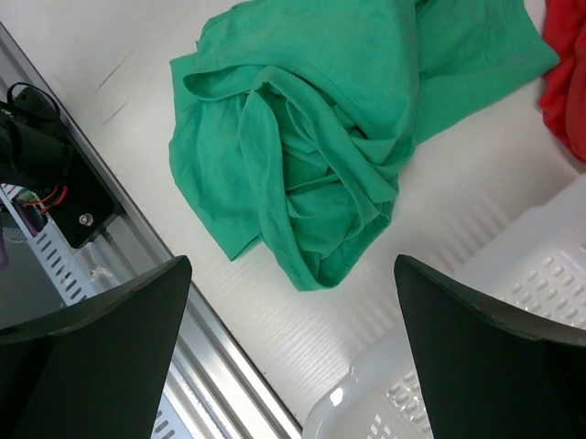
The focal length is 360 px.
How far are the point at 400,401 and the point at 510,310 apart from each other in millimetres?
243

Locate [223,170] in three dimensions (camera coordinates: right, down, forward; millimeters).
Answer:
(-63, -48, 322)

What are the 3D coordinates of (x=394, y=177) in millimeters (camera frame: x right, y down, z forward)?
(81, -37, 289)

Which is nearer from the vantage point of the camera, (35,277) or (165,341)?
(165,341)

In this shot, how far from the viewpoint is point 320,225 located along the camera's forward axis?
0.988ft

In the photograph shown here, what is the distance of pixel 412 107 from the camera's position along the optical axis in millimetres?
255

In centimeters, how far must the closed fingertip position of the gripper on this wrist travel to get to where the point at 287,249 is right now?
15.0

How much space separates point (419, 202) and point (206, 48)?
0.783ft

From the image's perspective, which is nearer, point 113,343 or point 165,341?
point 113,343

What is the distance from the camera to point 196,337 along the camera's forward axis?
344 mm

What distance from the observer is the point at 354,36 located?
0.266 meters

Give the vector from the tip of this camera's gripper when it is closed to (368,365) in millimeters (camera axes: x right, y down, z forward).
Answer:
(45, 65, 57)

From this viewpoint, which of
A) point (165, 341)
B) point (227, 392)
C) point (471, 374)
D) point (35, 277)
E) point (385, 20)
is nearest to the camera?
point (471, 374)

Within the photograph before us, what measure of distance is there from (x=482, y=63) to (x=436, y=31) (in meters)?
0.048

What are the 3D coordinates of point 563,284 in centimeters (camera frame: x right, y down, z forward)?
(20.9, 4.7, 27.5)

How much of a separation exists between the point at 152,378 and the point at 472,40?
1.084 ft

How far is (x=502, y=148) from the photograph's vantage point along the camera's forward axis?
11.64 inches

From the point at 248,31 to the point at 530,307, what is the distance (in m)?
0.329

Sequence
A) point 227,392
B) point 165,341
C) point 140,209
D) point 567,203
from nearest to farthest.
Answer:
point 165,341 < point 567,203 < point 227,392 < point 140,209

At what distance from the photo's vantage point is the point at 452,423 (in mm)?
98

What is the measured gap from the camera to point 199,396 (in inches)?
13.28

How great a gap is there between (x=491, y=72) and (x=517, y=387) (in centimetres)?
28.9

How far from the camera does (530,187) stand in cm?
28.8

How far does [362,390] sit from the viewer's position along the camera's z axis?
209mm

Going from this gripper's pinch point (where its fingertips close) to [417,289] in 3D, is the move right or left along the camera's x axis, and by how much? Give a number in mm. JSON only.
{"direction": "right", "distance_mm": 45}

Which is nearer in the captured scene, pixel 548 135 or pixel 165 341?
pixel 165 341

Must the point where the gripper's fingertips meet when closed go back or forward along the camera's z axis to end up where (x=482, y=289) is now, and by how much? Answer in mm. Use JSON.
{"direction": "forward", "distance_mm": 48}
